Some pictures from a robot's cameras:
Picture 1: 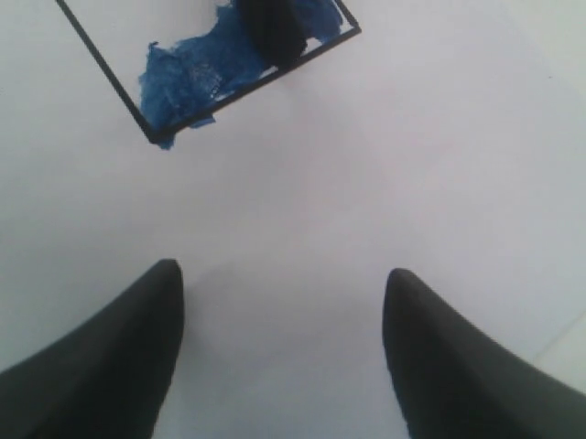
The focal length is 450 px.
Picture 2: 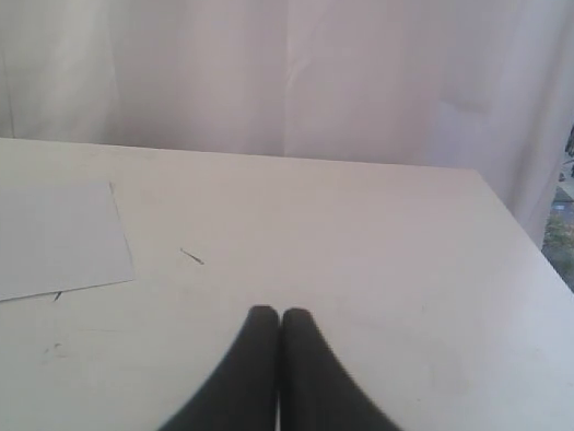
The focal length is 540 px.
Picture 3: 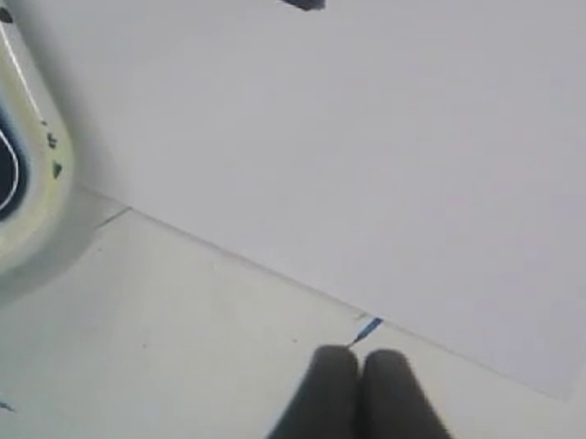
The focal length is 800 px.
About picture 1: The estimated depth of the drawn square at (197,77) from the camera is 15.9 centimetres.
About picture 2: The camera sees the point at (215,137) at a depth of 75.4 centimetres.
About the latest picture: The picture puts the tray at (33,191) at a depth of 25.9 centimetres.
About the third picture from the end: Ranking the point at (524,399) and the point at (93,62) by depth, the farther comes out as the point at (93,62).
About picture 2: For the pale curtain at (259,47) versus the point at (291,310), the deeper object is the pale curtain at (259,47).
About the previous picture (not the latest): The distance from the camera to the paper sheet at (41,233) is 53.7 centimetres.
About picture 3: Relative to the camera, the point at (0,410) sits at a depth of 25.0 centimetres.
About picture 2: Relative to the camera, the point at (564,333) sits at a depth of 42.7 centimetres.
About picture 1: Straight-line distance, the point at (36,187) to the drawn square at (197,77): 6.3 centimetres.
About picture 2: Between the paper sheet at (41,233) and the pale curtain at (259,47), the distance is 34.8 centimetres.
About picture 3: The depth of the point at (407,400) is 10.1 centimetres.
